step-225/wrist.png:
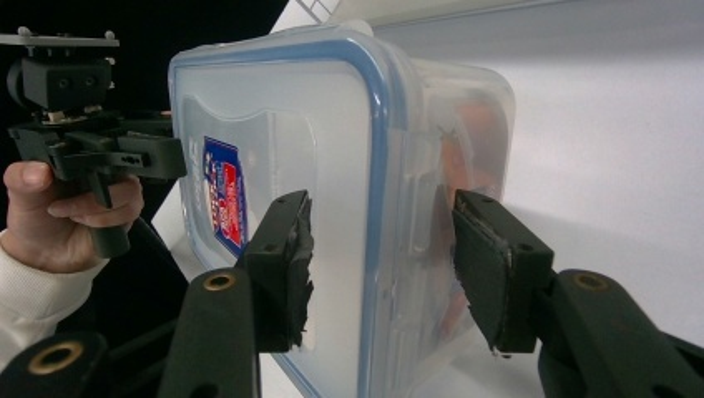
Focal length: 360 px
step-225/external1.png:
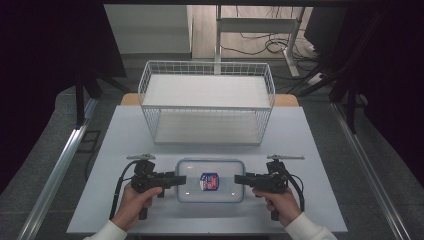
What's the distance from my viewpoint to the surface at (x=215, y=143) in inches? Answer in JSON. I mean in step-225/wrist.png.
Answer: {"result_in": 8.1}
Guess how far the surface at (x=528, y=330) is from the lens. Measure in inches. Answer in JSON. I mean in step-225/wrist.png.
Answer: {"result_in": 2.8}
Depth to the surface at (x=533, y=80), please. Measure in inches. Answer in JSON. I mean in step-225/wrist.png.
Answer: {"result_in": 8.0}
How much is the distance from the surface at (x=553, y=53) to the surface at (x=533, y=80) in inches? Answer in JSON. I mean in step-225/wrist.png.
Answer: {"result_in": 0.7}
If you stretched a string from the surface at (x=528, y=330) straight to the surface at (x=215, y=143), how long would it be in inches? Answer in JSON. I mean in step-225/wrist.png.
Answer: {"result_in": 7.3}
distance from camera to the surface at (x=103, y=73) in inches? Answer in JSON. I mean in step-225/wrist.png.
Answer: {"result_in": 10.3}
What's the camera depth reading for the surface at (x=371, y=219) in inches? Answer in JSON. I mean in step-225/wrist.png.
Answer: {"result_in": 3.4}
